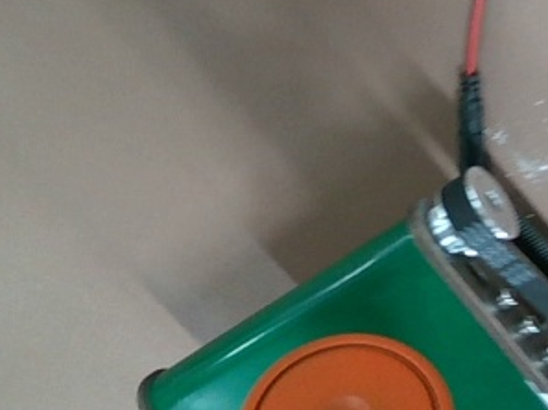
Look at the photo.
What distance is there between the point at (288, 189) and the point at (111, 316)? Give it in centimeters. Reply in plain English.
The 3D distance between the point at (288, 189) and the point at (111, 316) comes to 13.6 cm.

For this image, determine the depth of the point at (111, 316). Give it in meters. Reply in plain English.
The distance from the camera to the point at (111, 316) is 0.402 m.

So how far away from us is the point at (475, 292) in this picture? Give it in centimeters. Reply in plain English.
The distance from the camera to the point at (475, 292) is 24.0 cm.

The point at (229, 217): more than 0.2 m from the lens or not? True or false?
True.

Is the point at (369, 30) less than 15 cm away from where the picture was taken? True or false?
False.

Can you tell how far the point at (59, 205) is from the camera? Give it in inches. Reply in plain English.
The camera is separated from the point at (59, 205) by 14.8 in.

